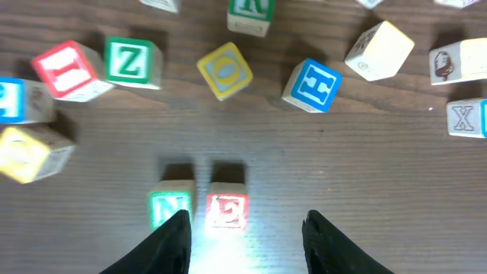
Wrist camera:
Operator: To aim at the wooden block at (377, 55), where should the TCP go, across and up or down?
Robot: Move 98 millimetres right and 47 millimetres up.
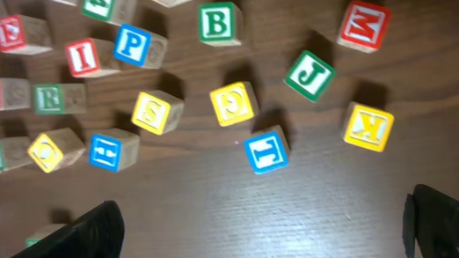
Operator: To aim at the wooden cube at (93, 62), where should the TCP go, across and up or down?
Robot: Move 147 millimetres left and 8 millimetres up.
